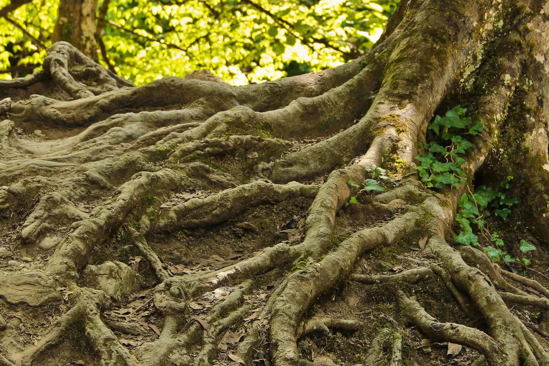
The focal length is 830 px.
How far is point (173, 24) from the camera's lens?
15996 mm

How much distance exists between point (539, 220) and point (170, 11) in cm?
1163

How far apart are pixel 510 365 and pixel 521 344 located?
0.70 ft

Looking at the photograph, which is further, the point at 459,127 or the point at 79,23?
the point at 79,23

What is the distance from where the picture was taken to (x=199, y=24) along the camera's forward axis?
15.5 m

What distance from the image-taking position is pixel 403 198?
198 inches

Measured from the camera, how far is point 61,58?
7.29m

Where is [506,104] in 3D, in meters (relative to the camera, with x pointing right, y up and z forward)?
(1.53, 0.52, 5.70)

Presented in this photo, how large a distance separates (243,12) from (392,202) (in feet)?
32.6

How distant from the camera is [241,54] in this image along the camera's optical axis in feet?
50.1

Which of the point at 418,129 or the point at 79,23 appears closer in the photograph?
the point at 418,129

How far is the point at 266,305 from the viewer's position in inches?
163

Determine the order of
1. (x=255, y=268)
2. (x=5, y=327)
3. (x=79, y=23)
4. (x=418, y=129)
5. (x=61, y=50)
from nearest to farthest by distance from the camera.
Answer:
(x=5, y=327) → (x=255, y=268) → (x=418, y=129) → (x=61, y=50) → (x=79, y=23)

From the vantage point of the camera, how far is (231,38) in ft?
49.2

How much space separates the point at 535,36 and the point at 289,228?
87.1 inches

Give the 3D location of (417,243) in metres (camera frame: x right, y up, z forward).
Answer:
(0.81, -0.34, 4.81)

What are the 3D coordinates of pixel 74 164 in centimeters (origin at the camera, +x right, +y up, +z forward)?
(-130, 12, 529)

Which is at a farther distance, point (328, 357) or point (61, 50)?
point (61, 50)

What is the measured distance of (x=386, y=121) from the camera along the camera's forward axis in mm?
5441

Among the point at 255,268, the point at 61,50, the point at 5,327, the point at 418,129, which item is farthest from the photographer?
the point at 61,50

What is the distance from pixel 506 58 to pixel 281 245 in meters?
2.22

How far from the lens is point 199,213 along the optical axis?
194 inches

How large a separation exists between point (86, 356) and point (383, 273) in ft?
5.49
